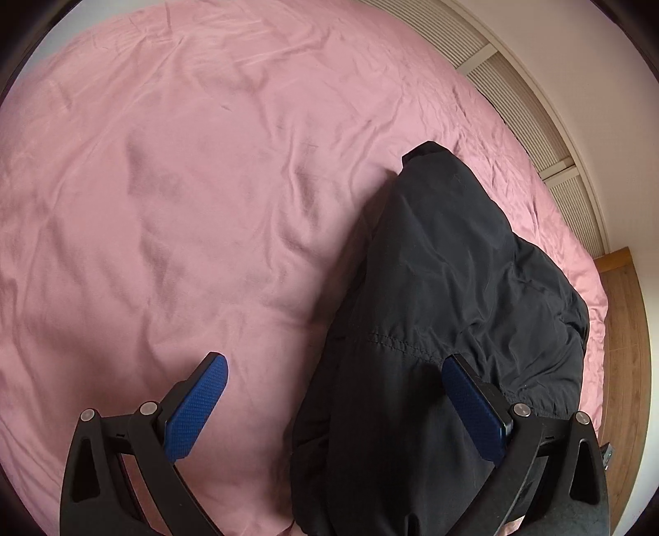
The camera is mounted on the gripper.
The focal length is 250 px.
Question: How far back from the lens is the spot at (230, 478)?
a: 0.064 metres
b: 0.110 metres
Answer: b

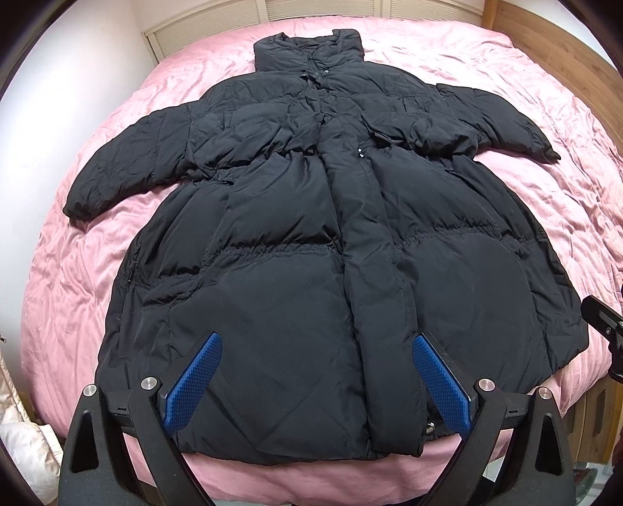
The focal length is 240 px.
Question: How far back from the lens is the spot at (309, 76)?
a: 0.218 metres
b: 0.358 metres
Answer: b

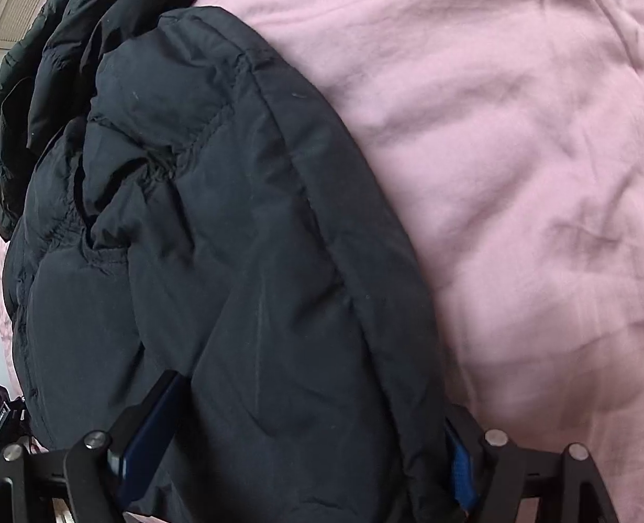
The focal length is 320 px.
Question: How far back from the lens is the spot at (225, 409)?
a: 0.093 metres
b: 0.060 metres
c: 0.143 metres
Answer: a

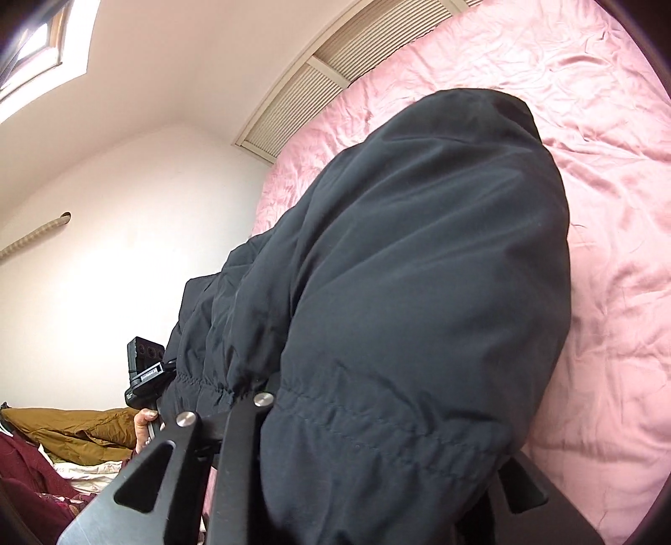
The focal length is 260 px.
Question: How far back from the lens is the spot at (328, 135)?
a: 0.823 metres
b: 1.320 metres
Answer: a

